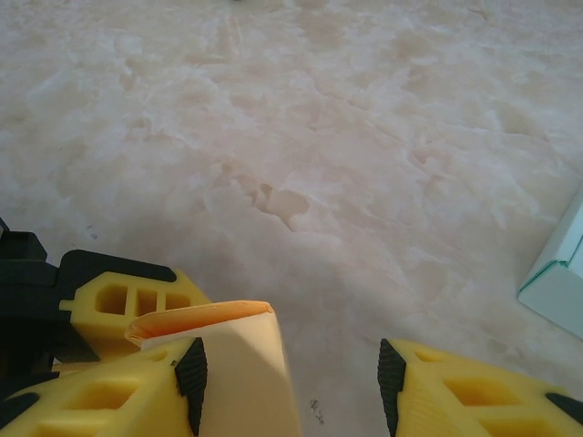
Q1. How far must I translate sideways so my jaws align with the paper box at (551, 290) (metres)?
A1. 0.133 m to the right

Q2. how far ahead of the gripper tips is the paper box at (551, 290) along its axis
(Unit: metres)
A2. about 0.079 m

